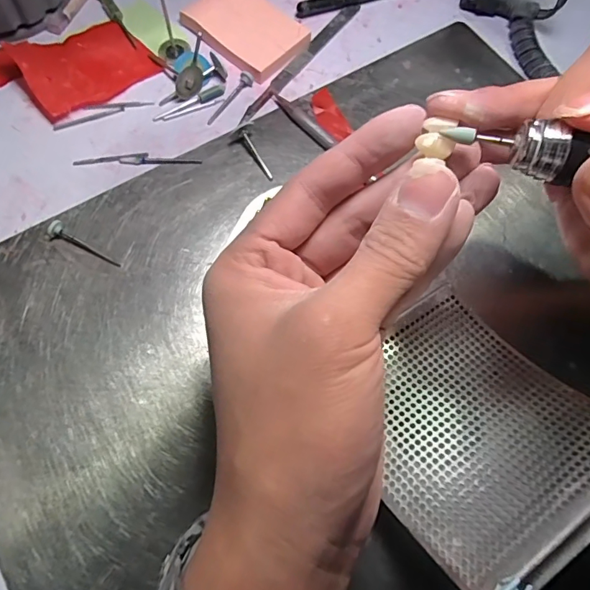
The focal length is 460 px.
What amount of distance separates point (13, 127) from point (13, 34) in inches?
2.86

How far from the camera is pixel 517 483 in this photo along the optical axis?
18.9 cm

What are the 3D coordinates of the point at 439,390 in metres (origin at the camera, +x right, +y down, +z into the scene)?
(0.068, 0.044, 0.226)

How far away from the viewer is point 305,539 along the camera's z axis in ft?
0.413

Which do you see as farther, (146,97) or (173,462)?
(146,97)

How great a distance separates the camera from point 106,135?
0.267 metres

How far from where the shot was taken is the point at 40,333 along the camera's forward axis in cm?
22.6

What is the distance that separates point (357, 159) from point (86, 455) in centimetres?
17.8

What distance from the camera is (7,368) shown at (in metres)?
0.219

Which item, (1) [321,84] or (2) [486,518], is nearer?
(2) [486,518]

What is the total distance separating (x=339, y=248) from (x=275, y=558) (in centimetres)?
9.5

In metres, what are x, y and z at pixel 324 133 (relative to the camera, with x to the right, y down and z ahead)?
(0.018, -0.099, 0.274)

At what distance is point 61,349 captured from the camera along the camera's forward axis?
22.6 cm

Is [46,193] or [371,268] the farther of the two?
[46,193]

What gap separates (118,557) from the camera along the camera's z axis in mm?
201

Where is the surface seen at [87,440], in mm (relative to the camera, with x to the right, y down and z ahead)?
(-97, 67, 213)

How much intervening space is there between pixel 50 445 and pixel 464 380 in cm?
19.7

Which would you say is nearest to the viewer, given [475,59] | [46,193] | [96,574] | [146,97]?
[96,574]

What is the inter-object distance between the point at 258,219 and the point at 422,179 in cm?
5.4

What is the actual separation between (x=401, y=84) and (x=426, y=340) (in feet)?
0.581

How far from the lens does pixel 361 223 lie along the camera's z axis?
15.9cm

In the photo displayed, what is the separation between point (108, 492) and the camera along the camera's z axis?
20.8cm

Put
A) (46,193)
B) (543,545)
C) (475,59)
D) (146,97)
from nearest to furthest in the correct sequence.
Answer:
1. (543,545)
2. (46,193)
3. (146,97)
4. (475,59)
